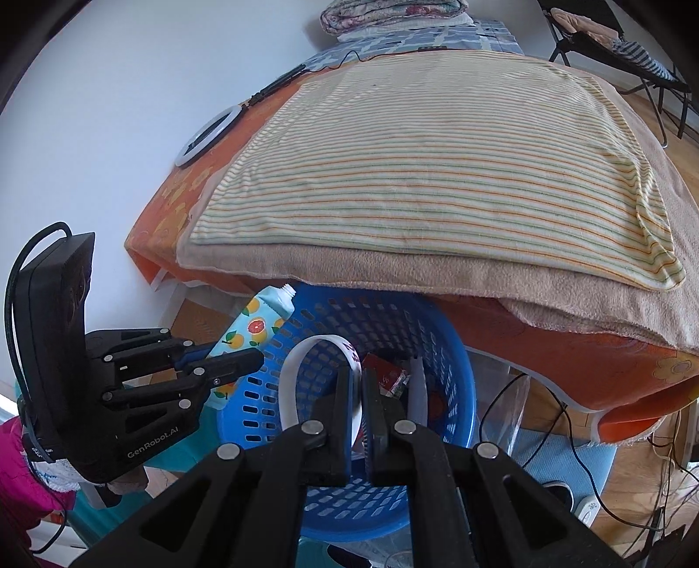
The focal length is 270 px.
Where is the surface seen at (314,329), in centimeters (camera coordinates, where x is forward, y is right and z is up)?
(33.7, -4.7, -3.2)

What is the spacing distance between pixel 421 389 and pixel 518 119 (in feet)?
1.238

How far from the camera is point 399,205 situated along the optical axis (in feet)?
0.644

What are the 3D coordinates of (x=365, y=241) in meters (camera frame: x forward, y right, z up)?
(0.190, 0.010, 0.045)

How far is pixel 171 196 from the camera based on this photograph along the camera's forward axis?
503mm

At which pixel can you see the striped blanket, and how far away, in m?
[437, 174], 0.195 m

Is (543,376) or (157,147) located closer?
(543,376)

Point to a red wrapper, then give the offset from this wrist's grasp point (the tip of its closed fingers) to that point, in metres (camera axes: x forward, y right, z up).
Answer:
[383,371], offset (0.262, 0.047, -0.064)

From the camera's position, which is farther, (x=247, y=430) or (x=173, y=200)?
(x=173, y=200)

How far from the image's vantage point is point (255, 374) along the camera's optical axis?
30.0 centimetres

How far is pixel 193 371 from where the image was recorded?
0.136 meters

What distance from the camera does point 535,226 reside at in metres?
0.148

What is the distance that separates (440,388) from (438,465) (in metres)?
0.331

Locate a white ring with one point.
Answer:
[290,367]

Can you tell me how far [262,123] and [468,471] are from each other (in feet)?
2.034

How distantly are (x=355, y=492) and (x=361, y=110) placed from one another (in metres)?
0.486

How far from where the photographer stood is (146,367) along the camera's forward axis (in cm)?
14.1

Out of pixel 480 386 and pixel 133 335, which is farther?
pixel 480 386

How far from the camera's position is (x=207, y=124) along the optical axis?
0.636m

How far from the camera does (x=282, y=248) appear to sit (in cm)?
22.4
